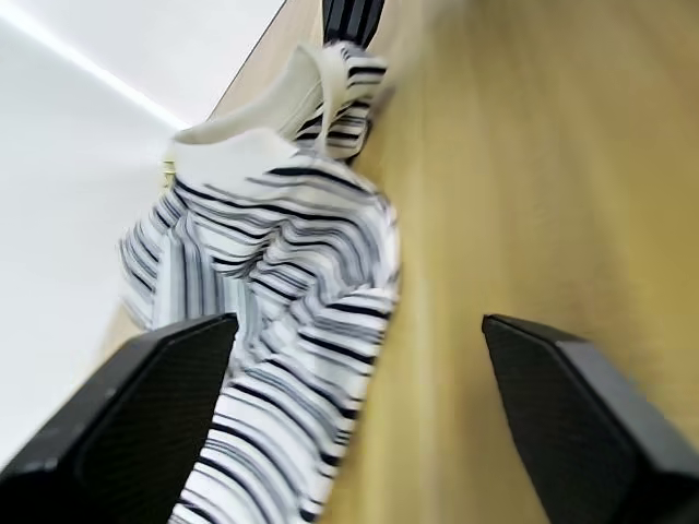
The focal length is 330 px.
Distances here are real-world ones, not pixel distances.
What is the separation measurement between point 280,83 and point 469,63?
12.2cm

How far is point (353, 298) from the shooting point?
177 mm

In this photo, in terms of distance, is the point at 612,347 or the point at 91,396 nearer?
the point at 91,396

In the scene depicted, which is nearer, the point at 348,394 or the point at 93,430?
the point at 93,430

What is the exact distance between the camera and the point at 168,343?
0.07 metres

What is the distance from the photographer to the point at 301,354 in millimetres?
179

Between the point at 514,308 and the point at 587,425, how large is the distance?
7.9 cm

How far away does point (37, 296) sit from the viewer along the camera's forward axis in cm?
60.8

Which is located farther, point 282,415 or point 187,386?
point 282,415

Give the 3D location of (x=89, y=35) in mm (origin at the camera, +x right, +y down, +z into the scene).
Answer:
(-605, -565, 741)

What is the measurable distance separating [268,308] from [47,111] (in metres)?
0.85

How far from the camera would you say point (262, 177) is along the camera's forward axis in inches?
7.26

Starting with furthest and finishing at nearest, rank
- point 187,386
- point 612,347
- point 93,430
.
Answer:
point 612,347 > point 187,386 > point 93,430

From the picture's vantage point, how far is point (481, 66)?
20.1 centimetres

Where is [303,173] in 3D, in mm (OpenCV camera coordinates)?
(-28, -61, 182)

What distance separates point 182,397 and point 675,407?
0.422 ft

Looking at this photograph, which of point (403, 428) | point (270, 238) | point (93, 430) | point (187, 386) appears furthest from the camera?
point (270, 238)

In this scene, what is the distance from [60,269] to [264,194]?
69.6cm

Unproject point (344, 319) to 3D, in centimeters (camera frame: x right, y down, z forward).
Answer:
(-0.5, 2.0, 17.6)

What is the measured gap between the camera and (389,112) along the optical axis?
0.25 m

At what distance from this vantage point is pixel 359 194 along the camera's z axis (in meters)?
0.19

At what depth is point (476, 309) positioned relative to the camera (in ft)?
0.47

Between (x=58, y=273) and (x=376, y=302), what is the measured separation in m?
0.75
